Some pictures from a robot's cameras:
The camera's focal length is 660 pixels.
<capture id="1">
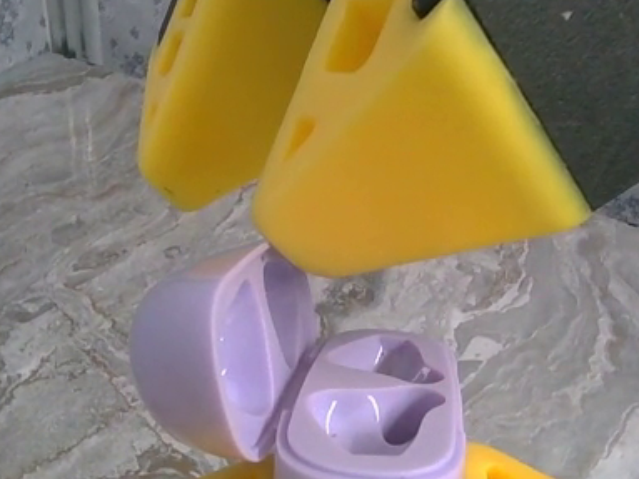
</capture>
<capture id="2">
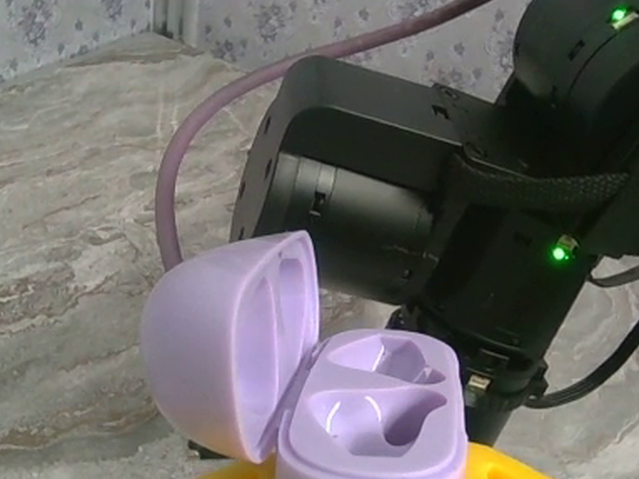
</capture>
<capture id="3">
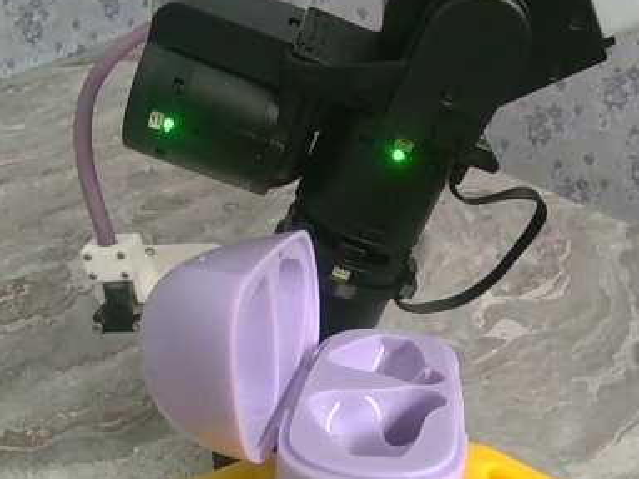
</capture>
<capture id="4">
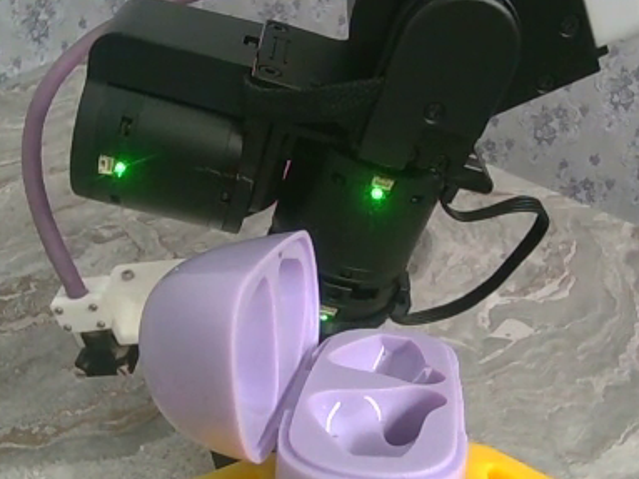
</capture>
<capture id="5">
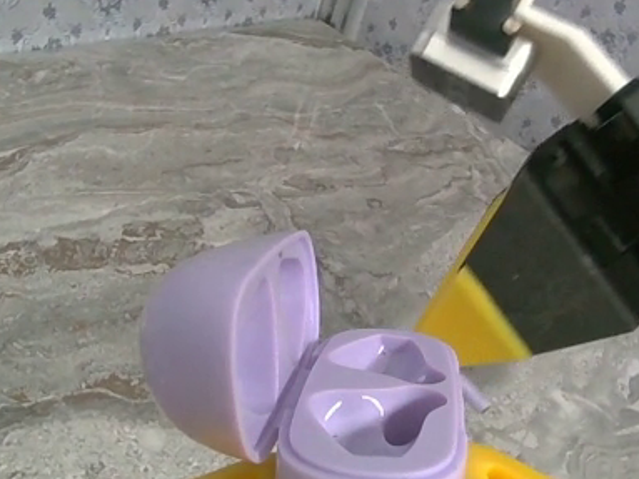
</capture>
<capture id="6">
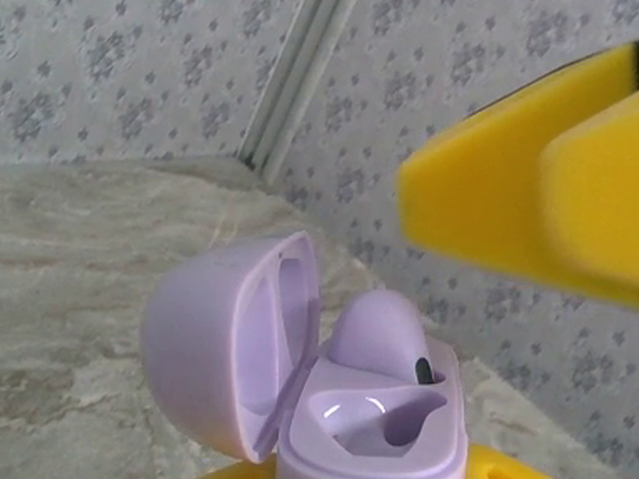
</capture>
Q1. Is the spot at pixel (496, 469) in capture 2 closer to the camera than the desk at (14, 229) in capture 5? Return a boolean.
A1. True

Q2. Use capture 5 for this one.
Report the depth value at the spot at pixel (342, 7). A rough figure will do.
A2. 31 inches.

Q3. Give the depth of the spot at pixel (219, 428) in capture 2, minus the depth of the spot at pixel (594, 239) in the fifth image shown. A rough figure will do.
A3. -4 inches.

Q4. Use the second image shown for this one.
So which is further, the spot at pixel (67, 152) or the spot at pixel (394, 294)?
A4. The spot at pixel (67, 152).

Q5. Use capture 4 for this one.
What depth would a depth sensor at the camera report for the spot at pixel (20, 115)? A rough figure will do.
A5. 22 inches.

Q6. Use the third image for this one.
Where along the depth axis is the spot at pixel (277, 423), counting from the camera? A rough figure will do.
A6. 3 inches.

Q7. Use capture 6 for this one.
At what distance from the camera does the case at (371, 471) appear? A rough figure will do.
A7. 2 inches.

